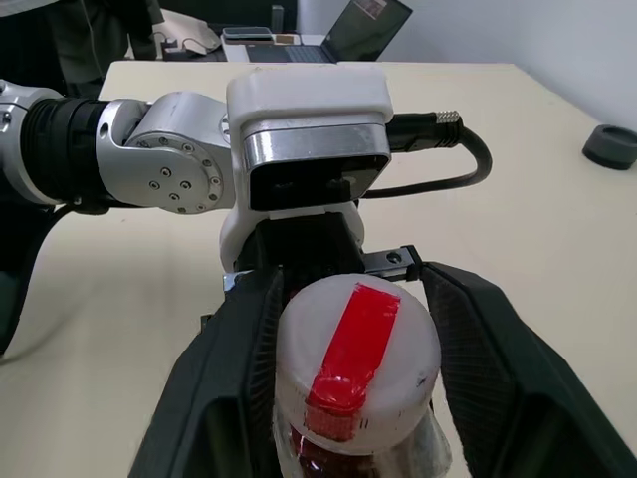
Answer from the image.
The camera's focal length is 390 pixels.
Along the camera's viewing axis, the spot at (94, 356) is 26.4 cm out.
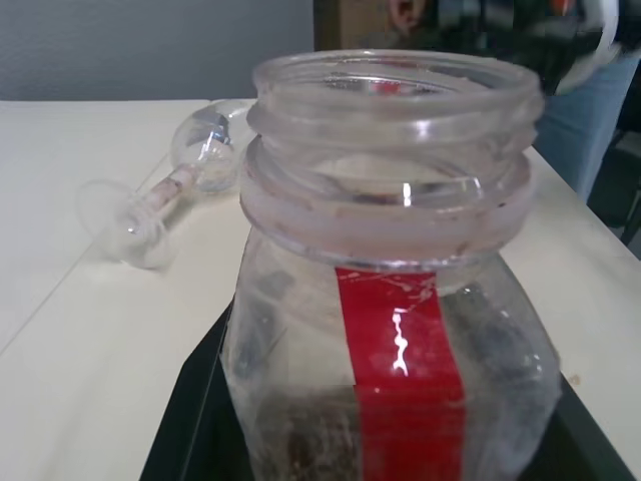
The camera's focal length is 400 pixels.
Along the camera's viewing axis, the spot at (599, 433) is 6.4 cm out.
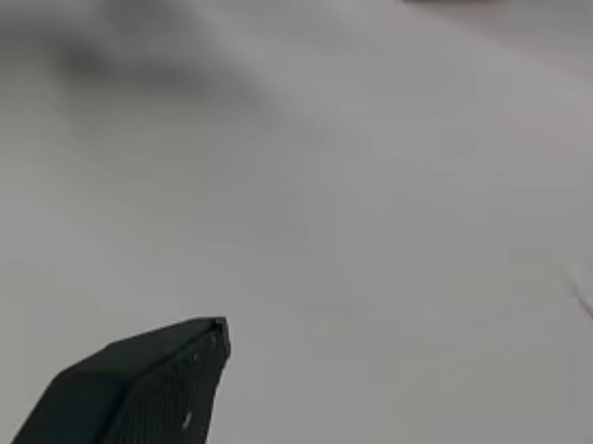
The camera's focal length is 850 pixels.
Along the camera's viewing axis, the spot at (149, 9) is 32.2 cm out.
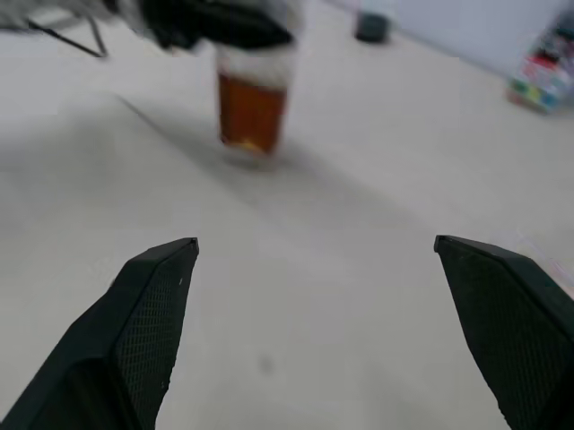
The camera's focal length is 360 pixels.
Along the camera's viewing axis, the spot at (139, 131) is 33.3 cm out.
